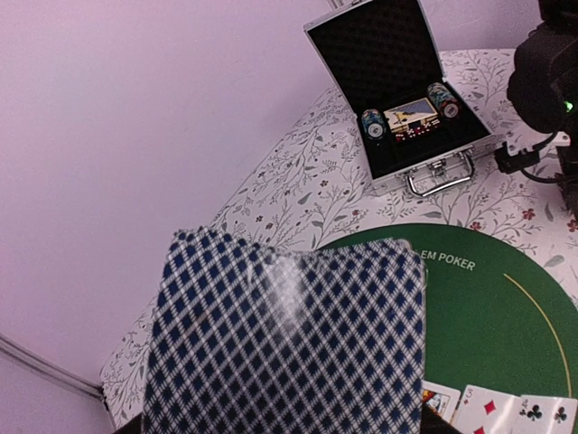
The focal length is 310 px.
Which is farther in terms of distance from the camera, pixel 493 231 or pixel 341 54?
pixel 341 54

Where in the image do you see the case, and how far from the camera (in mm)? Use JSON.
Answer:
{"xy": [379, 45], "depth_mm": 470}

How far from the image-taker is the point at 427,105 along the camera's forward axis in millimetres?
498

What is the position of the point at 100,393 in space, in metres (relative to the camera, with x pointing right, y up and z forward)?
(-0.428, -0.415, 0.536)

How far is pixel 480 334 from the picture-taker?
25.6 cm

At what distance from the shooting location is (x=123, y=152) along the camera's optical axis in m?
0.532

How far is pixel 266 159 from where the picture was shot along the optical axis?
2.418 ft

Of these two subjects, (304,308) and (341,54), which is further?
(341,54)

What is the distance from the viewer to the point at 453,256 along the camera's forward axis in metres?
0.330

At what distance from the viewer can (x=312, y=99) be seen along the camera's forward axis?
31.83 inches

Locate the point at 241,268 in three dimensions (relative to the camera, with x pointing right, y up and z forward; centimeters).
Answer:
(-1.1, -1.3, 7.1)

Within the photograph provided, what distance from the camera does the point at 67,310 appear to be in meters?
0.498

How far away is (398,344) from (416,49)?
22.13 inches

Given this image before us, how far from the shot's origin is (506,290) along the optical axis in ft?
0.872

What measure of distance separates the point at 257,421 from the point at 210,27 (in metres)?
0.715

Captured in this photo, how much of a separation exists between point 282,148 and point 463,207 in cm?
46.4

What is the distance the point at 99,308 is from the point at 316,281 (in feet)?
2.126

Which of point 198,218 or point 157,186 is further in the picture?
point 198,218
